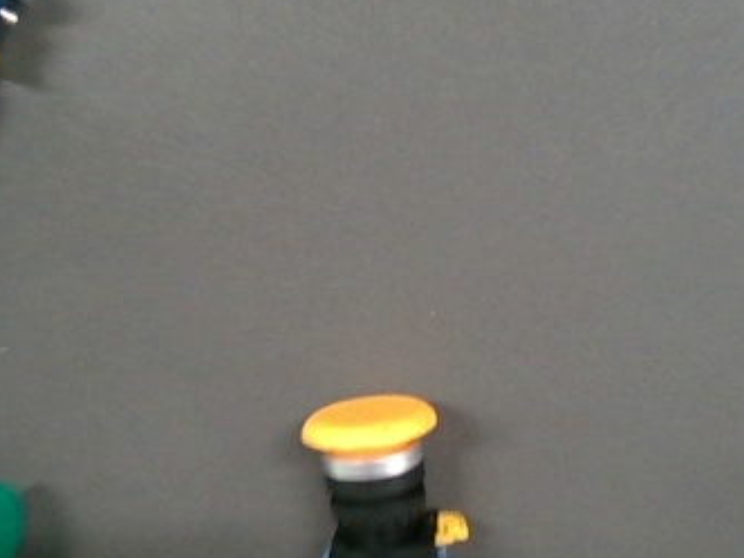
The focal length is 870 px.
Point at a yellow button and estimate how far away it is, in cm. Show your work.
Position in the image: (377, 424)
Edge pixels: (303, 425), (435, 425)
Size in the image = 435 − 303 = 132 px
True size ≈ 3.8 cm
Distance = focal length × true size / size in the image = 870 × 3.8 / 132 = 25.0 cm
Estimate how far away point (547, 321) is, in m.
0.265
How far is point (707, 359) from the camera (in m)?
0.261
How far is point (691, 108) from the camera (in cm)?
25.4
